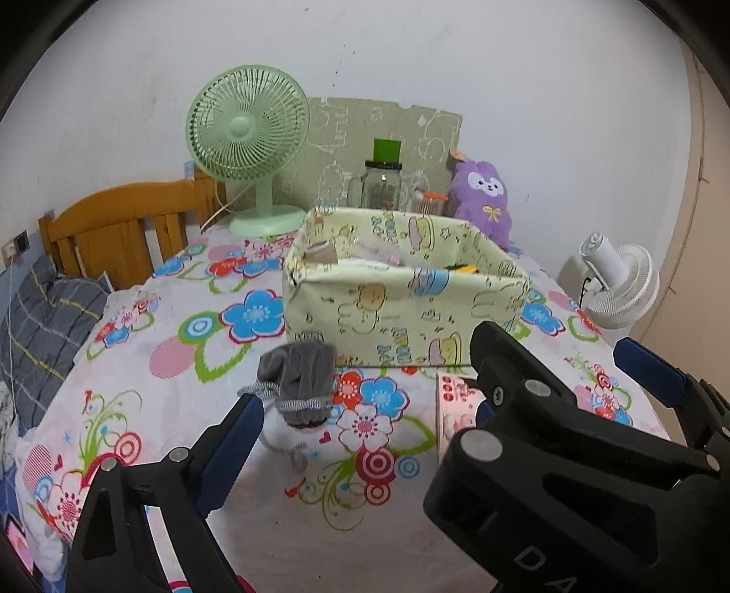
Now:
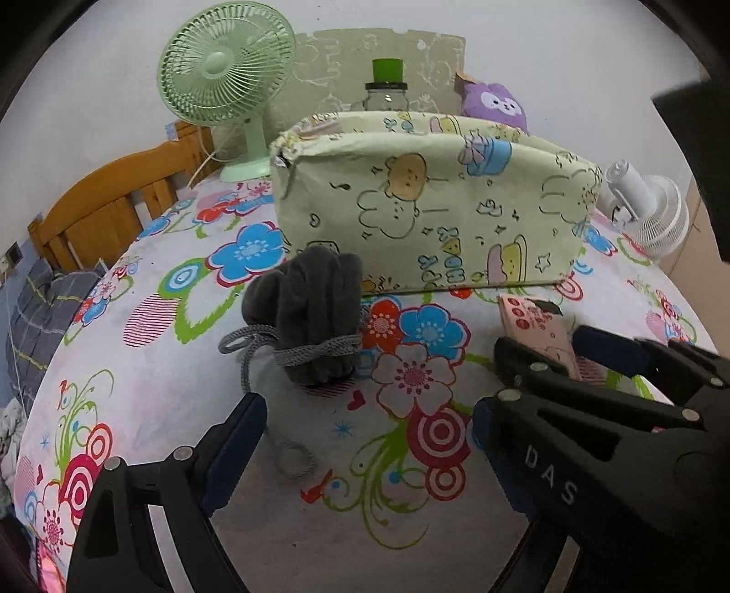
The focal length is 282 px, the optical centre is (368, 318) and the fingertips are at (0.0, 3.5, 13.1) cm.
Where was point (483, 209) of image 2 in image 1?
[426, 316]
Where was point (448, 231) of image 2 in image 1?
[399, 330]
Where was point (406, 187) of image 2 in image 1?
[371, 303]
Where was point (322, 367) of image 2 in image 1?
[305, 415]
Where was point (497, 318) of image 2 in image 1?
[432, 390]
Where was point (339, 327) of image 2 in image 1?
[318, 391]
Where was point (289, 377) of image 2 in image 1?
[284, 418]
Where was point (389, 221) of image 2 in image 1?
[358, 323]
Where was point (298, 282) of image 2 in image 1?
[295, 360]
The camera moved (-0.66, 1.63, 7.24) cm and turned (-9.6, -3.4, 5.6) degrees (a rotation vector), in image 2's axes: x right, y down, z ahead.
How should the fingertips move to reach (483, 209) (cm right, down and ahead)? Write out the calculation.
In image 1: (426, 316)
Lens distortion: too large to triangulate
Estimated depth ≈ 13.1 cm
Right of the camera ≈ 6.1 cm
Down from the camera ≈ -5.7 cm
Offset = (right, down, depth) - fingertips = (6.1, -5.7, 13.1) - (0.0, 3.5, 13.1) = (6.1, -9.2, 0.0) cm
Between the fingers? no
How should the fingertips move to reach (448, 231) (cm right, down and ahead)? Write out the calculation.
In image 1: (399, 330)
Lens distortion: too large to triangulate
Estimated depth ≈ 13.9 cm
Right of the camera ≈ 4.3 cm
Down from the camera ≈ -4.6 cm
Offset = (right, down, depth) - fingertips = (4.3, -4.6, 13.9) - (0.0, 3.5, 13.1) = (4.3, -8.1, 0.8) cm
Between the fingers? no
